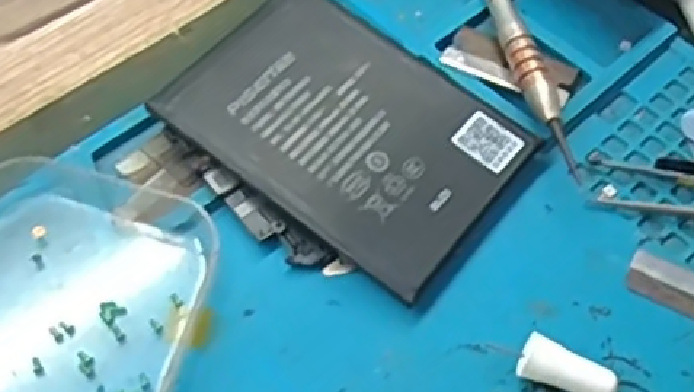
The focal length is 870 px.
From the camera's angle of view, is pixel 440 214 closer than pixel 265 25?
Yes

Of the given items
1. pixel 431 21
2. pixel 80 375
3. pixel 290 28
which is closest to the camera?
pixel 80 375

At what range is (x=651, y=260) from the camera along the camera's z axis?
0.757ft

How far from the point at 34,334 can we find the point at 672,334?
158 mm

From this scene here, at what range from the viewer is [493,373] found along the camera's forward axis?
0.212 metres

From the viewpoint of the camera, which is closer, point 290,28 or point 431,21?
point 290,28

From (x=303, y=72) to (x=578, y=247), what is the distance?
0.296ft

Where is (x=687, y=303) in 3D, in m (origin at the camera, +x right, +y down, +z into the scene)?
(0.088, 0.028, 0.223)

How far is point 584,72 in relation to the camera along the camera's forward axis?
26.5 cm

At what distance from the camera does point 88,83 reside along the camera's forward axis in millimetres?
268

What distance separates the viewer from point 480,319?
22.0cm

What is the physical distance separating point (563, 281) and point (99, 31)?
0.165 metres

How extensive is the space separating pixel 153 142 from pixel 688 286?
0.498ft

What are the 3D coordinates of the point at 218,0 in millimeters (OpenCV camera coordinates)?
(-42, -65, 289)

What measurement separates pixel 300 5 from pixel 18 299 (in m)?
0.114

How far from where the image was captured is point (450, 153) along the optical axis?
237 mm

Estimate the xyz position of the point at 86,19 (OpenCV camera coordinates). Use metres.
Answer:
(-0.085, -0.057, 0.284)

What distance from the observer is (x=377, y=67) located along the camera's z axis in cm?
24.9

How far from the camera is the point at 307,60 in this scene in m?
0.248

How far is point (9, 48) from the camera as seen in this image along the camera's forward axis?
27.5cm

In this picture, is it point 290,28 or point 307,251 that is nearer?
point 307,251

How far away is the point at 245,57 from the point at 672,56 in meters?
0.135

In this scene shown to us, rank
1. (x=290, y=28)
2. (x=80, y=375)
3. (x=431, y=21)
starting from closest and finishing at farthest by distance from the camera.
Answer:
(x=80, y=375), (x=290, y=28), (x=431, y=21)
